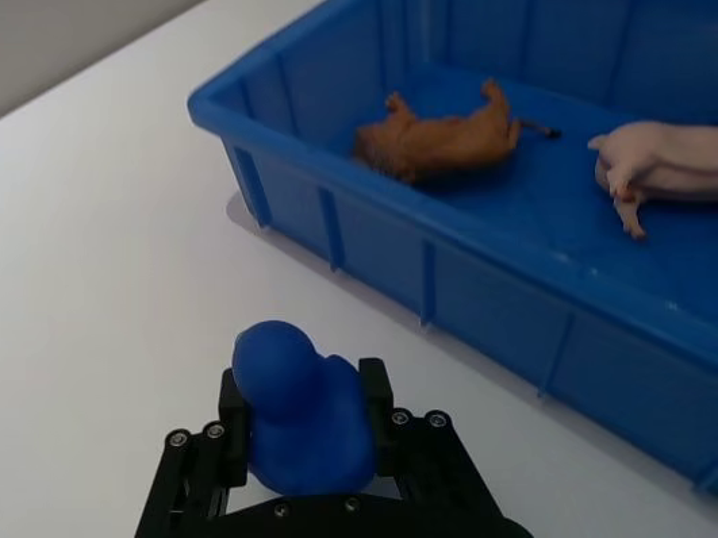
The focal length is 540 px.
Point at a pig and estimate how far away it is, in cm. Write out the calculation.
Position in the image: (651, 160)
Opposite edges: (640, 121), (681, 201)
Size in pixels = sqrt((681 - 640)^2 + (201 - 121)^2) = 90 px
Physical size: about 3.7 cm
Depth = focal length * physical size / size in pixels = 540 * 3.7 / 90 = 22.2 cm
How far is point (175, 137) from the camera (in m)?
0.335
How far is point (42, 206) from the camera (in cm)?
30.8
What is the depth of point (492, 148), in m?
0.231
